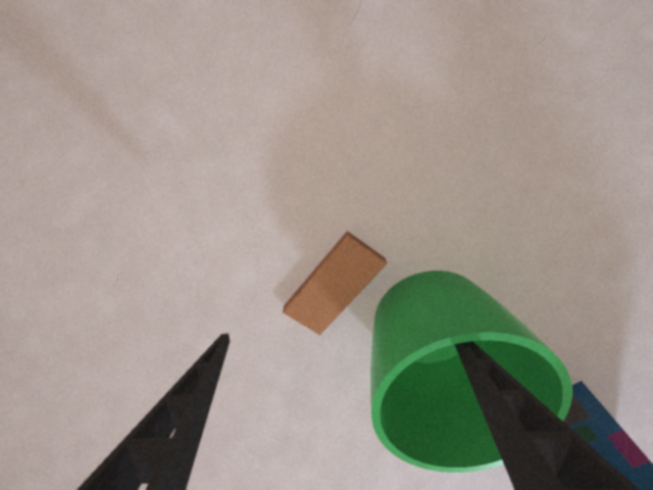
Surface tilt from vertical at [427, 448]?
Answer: ~4°.
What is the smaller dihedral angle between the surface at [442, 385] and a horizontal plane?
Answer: ~80°.
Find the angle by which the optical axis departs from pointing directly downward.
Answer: ~25°.
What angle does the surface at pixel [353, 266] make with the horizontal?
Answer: ~0°.
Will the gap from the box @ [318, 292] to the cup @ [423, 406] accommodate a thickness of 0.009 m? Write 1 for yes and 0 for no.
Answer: 1
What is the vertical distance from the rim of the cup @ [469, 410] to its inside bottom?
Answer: ~0.062 m.
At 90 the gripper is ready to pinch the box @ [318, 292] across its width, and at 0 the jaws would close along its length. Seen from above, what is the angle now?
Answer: ~52°.
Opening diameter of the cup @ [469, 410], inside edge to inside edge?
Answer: ~0.080 m.
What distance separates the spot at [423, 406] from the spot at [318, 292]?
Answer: ~0.089 m.
